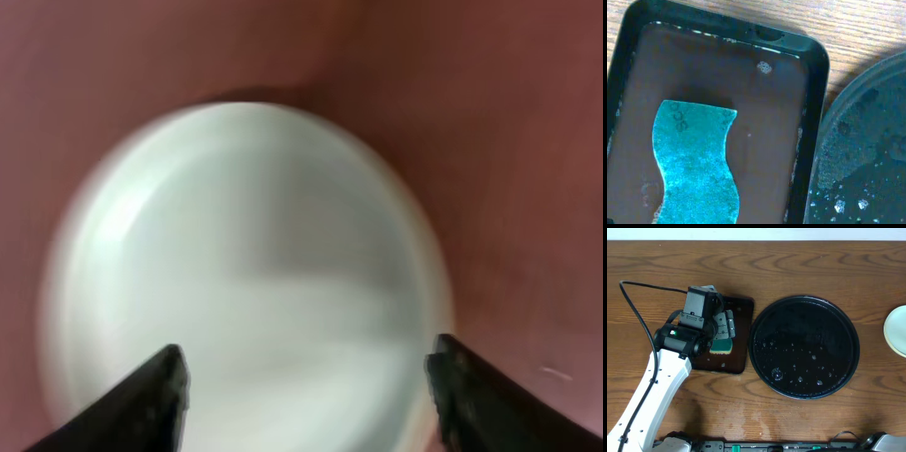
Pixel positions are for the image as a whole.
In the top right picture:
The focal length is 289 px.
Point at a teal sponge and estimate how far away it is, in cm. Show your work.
Location: (697, 171)
Edge pixels: (660, 172), (730, 172)
Apparent size = 730 - 660 = 70 px
True size: about 5.9 cm
Depth = focal length * true size / apparent size = 289 * 5.9 / 70 = 24.4 cm
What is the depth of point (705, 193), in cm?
24.5
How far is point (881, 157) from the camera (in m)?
0.29
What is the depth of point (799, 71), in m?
0.29
